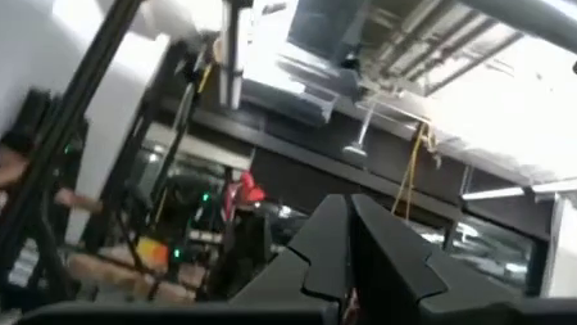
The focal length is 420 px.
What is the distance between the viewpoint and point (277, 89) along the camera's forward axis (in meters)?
4.511

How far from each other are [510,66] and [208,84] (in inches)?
116.20

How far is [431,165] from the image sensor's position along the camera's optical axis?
15.387 feet

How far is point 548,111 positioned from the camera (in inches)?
132.13

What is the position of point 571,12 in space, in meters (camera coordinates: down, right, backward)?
(-0.843, 1.591, -2.208)

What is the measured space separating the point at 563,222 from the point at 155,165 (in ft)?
14.027

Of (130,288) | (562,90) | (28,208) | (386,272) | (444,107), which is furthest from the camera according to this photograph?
(444,107)

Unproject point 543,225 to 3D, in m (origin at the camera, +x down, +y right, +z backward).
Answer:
(0.712, 2.872, -4.544)

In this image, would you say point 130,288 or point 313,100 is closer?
point 130,288

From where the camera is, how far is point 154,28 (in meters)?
4.376

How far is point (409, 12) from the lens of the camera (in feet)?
9.495

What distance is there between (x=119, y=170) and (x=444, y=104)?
3089 mm

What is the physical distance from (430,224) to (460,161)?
2.710 ft

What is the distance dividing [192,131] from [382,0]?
7.997ft

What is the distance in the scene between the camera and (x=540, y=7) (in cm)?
222.1

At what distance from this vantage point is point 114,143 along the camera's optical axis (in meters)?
4.032

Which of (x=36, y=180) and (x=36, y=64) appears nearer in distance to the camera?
(x=36, y=180)

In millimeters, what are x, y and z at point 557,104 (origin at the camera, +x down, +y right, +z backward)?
(-469, 2191, -3242)

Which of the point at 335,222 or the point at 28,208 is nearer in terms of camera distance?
the point at 335,222

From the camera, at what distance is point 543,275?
4.420m

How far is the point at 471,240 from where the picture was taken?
457.5cm

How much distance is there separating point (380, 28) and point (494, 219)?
106.27 inches

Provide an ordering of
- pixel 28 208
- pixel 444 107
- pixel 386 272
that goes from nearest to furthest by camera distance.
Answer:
pixel 386 272 < pixel 28 208 < pixel 444 107
